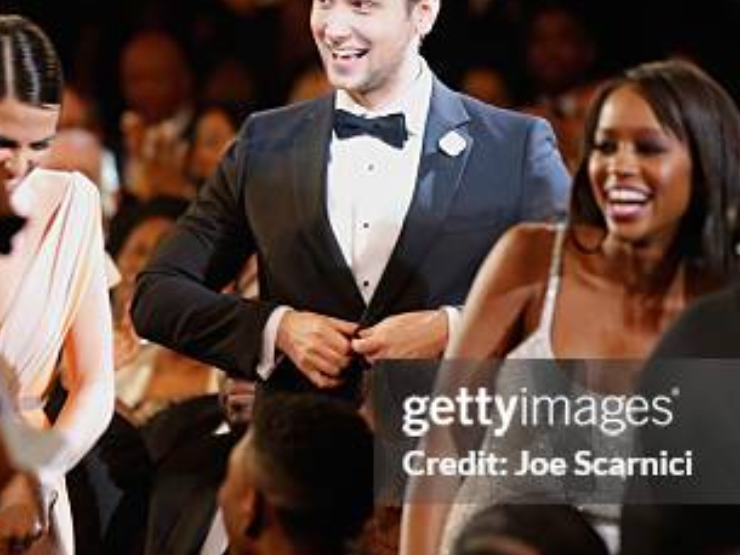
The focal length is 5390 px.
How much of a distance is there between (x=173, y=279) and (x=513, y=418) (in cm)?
197

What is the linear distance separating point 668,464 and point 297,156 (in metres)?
2.88

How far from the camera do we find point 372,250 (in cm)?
1046

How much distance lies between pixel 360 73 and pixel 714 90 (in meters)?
1.90

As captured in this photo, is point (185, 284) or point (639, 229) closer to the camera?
point (639, 229)

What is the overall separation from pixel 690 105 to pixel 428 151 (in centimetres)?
188

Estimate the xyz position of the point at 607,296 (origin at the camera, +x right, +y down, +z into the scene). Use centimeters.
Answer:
(39, 3, 877)

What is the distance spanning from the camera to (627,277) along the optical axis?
28.7ft

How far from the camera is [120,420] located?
12834 mm

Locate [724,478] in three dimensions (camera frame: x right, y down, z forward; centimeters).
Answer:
(51, 29, 773)

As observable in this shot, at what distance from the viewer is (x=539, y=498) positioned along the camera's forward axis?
864 centimetres

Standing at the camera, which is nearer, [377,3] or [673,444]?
[673,444]

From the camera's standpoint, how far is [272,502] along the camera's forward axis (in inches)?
292

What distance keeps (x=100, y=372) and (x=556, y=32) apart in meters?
7.47

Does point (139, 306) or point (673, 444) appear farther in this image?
point (139, 306)

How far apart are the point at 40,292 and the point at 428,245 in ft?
2.46

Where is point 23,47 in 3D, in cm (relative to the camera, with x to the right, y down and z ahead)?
(-65, -43, 1012)

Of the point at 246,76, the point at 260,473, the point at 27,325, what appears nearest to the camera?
the point at 260,473

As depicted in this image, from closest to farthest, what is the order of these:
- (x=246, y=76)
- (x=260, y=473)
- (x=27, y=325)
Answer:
(x=260, y=473), (x=27, y=325), (x=246, y=76)

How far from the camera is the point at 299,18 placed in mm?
19169

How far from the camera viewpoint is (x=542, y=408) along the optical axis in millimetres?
8760

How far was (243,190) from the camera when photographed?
10676mm

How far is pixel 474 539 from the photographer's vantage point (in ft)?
24.2
